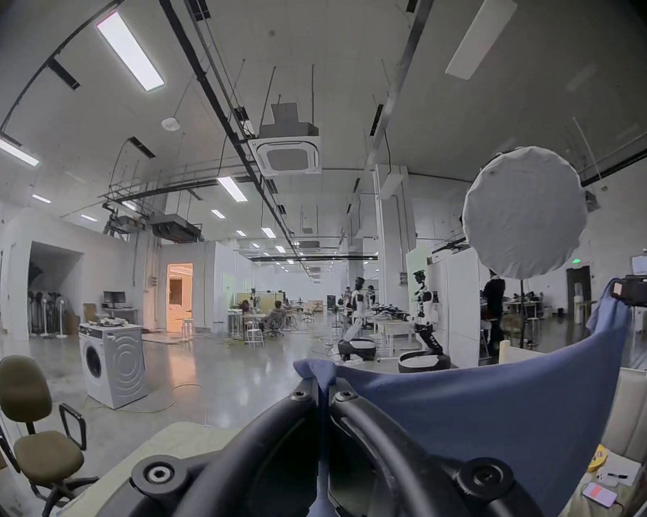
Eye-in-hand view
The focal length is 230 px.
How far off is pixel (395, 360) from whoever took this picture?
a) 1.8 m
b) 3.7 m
b) 3.7 m
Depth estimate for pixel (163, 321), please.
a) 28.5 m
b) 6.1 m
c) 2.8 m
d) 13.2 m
b) 6.1 m
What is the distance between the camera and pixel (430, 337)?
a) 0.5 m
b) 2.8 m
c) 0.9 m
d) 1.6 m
b) 2.8 m
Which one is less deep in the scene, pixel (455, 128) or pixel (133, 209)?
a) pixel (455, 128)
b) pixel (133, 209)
a) pixel (455, 128)
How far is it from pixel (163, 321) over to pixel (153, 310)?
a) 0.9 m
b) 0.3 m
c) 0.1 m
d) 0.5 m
d) 0.5 m
